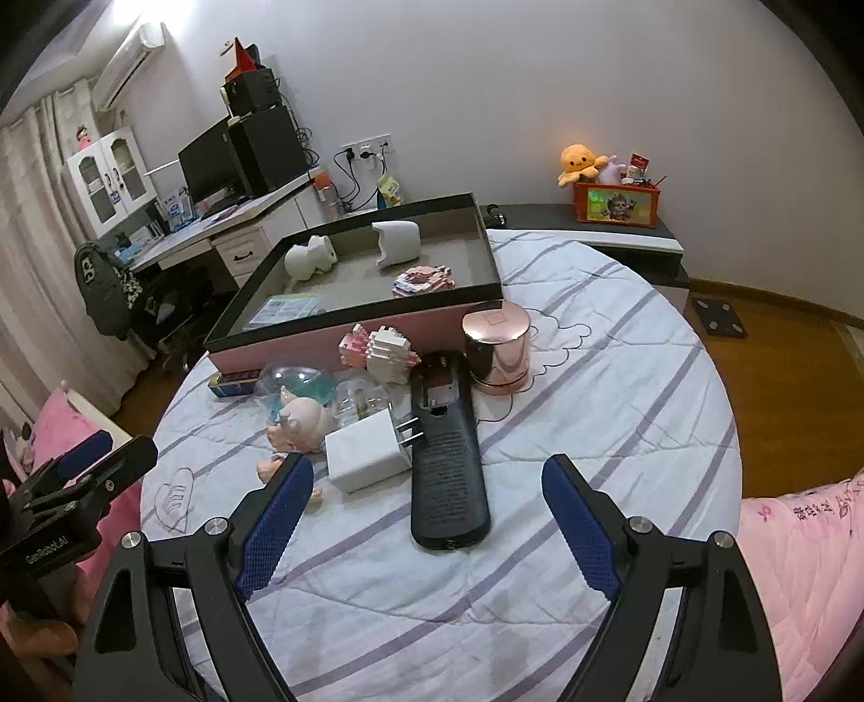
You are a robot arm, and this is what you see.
If the image were flipped horizontally, which would be further left, the rose-gold cylinder at (500, 349) or the white charger?
Answer:
The rose-gold cylinder
Would pulling the white charger toward the rose-gold cylinder at (500, 349) mean dragging it to the right in the image?
Answer:
Yes
If fog creeps into the image from the bottom edge, which of the rose-gold cylinder at (500, 349) or the black remote is swallowed first?
Answer:
The black remote
